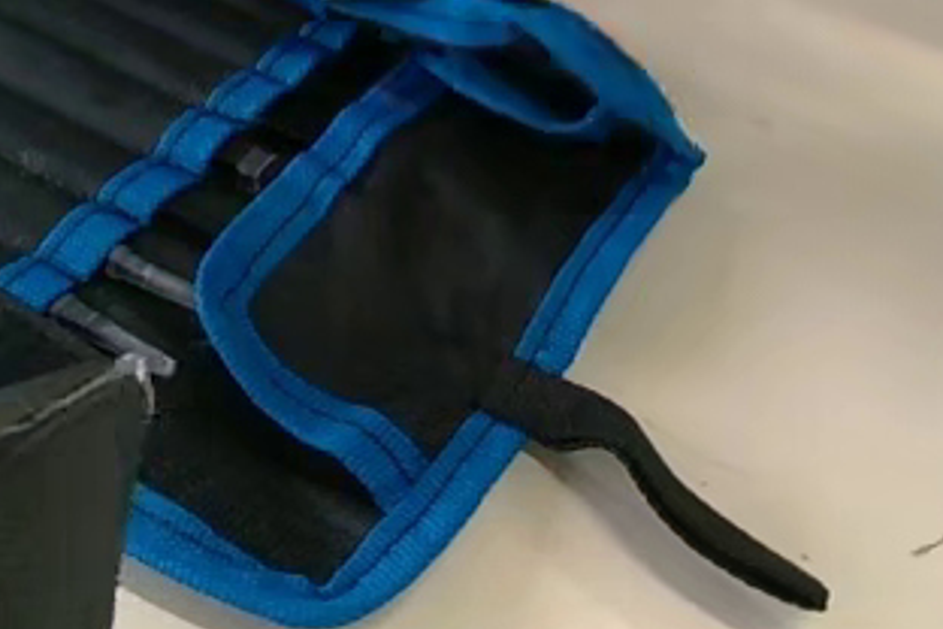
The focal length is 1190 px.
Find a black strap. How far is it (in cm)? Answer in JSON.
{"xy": [563, 415], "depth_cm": 21.6}
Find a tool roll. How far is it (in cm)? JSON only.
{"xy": [355, 219], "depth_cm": 23.8}
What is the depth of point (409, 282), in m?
0.232
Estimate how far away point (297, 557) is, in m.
0.192
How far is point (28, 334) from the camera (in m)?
0.208
